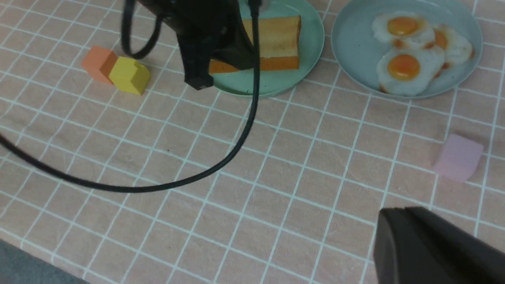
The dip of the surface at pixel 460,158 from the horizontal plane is 2 degrees.
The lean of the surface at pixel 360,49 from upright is 90 degrees.
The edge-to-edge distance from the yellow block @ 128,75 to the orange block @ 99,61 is 0.6 inches.
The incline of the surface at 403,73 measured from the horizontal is 15 degrees.
